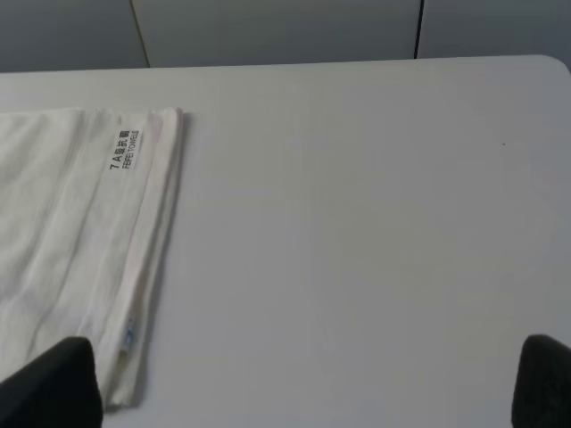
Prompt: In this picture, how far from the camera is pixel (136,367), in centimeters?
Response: 40.6 centimeters

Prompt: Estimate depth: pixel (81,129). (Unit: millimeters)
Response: 598 millimeters

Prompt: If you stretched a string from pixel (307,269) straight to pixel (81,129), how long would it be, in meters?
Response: 0.314 meters

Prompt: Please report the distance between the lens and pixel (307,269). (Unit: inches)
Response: 18.1 inches

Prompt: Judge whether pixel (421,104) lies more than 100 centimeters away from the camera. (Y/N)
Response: N

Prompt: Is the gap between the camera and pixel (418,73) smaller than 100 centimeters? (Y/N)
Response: Y

